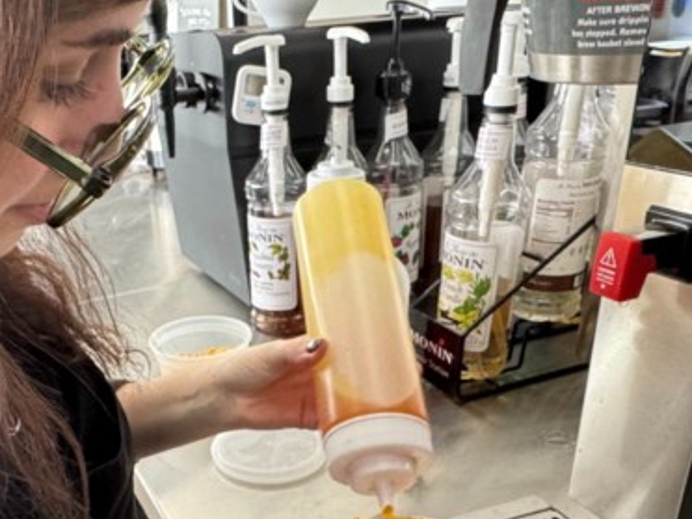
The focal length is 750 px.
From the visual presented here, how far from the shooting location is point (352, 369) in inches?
26.1

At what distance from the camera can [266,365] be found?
0.80 metres

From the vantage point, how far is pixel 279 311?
1.17 m

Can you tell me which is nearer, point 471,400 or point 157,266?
point 471,400

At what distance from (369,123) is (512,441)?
0.59 meters

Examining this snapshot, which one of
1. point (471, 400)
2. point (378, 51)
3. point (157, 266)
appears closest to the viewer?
point (471, 400)

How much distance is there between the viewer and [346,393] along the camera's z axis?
0.65m

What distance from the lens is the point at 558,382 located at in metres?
1.14

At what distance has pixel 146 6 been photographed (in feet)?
1.72

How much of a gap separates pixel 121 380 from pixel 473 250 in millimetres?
473

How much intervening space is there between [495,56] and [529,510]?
53cm

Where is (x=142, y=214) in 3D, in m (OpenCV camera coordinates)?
(-0.56, -0.12, 1.98)

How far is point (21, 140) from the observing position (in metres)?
0.48

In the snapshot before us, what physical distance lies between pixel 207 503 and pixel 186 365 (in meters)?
0.17

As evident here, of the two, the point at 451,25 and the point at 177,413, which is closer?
the point at 177,413

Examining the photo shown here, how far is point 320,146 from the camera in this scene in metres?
1.25

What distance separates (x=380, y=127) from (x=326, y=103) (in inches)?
4.4

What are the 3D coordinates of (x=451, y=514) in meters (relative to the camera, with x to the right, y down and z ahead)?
(0.11, 0.28, 0.84)

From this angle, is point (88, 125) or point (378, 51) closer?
point (88, 125)

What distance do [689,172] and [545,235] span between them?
416 millimetres

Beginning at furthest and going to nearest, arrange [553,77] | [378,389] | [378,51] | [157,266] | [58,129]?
[157,266] > [378,51] > [553,77] > [378,389] > [58,129]

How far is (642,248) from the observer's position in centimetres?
66

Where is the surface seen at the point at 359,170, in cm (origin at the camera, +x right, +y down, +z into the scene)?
(1, -11, 102)
